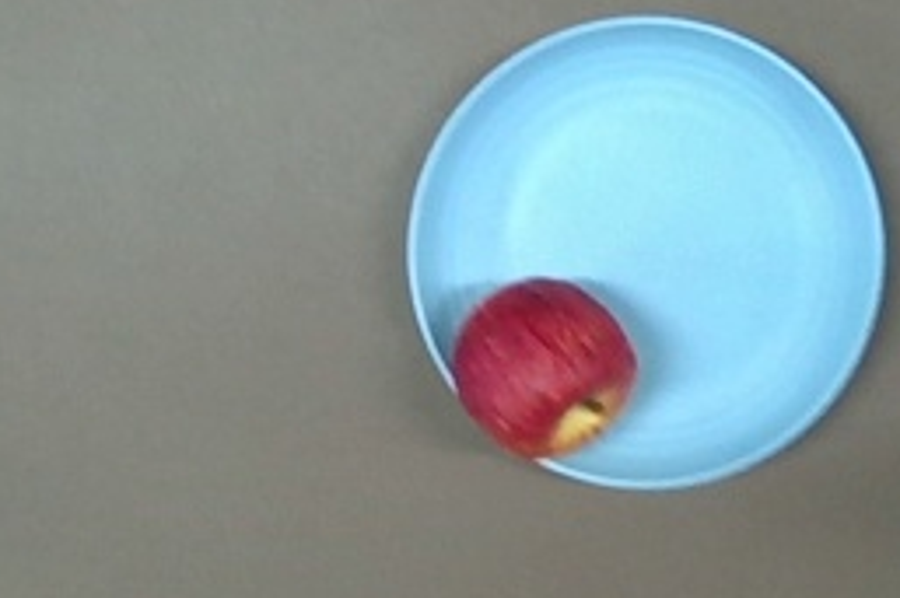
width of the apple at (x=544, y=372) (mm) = 67
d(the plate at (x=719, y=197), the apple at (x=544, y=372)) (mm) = 117
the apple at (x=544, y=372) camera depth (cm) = 53.4
